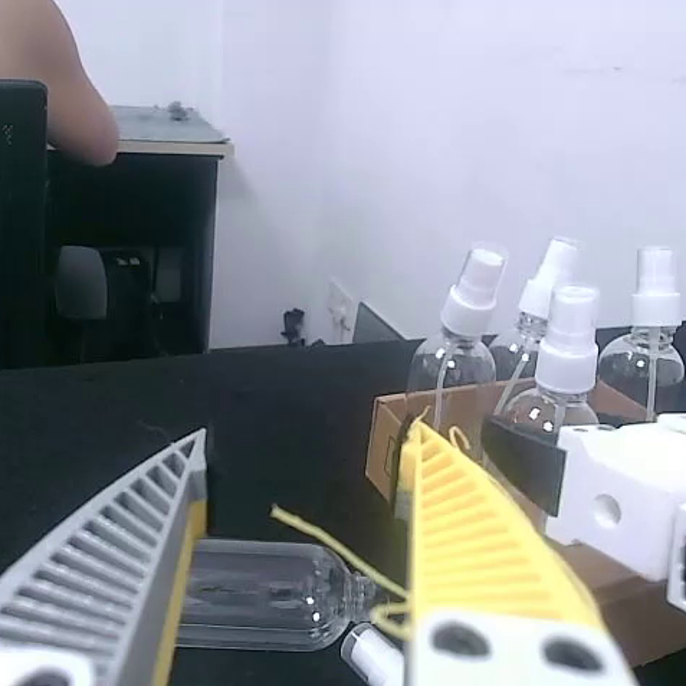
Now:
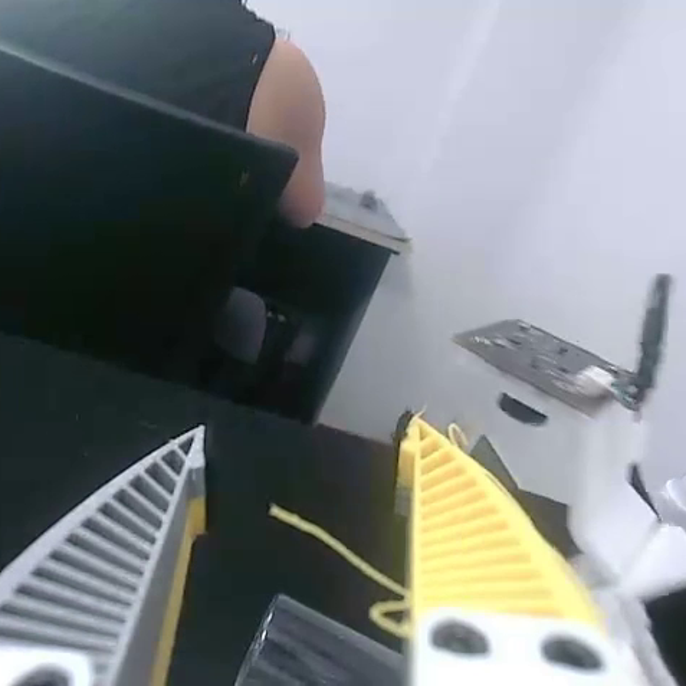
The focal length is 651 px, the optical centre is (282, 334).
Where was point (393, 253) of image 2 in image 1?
[219, 159]
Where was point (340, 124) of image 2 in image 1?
[117, 42]
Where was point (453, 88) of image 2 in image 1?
out of view
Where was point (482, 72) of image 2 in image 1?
out of view
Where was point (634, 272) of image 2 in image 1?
[435, 103]
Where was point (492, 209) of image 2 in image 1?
[296, 83]
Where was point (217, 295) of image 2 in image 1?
[32, 262]
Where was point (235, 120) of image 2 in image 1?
out of view
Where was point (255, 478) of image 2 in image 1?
[102, 431]
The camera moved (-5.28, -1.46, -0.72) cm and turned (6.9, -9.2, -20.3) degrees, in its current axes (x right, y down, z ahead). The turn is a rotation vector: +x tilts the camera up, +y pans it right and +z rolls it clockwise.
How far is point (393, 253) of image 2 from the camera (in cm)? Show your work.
In image 1: (219, 159)
Lens distortion: small
Corrected for the turn = (219, 159) rotated by (-6.9, 9.2, 20.3) degrees = (372, 246)
Disparity in x = 372 - 393 = -21 px
Pixels from centre = 372 - 282 = 90 px
Depth = (focal length · move right - pixels from centre · move ahead) / disparity = (651 · (-5.28) - 90 · (-0.72)) / (-21) = (-3437.28 - (-64.8)) / (-21) = -3372.48 / (-21) = 160.6 cm
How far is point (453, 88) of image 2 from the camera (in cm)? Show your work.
In image 1: out of view, so can't triangulate
Depth by eye ≈ 158.7 cm
